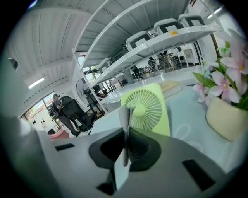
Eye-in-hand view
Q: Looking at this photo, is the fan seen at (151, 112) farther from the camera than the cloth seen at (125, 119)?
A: yes
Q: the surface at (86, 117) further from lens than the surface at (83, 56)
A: no
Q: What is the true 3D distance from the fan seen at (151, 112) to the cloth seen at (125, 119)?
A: Around 7.4 cm.
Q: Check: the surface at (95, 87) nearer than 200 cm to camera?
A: no
